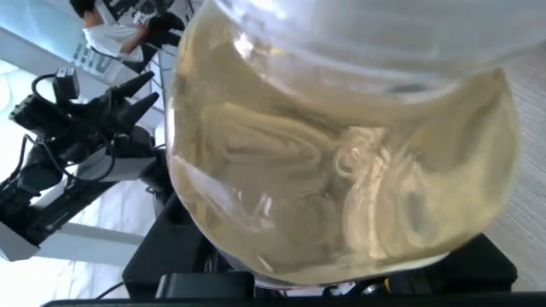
- farther object (the point at [20, 74] | the point at [54, 188]): the point at [20, 74]
- the point at [68, 43] minus the point at [522, 238] depth: 1.38 meters
- camera depth of the point at [125, 194]: 2.22 meters
- estimated depth of the point at [101, 142]: 0.45 meters
- the point at [143, 48] z distance from camera: 1.83 meters
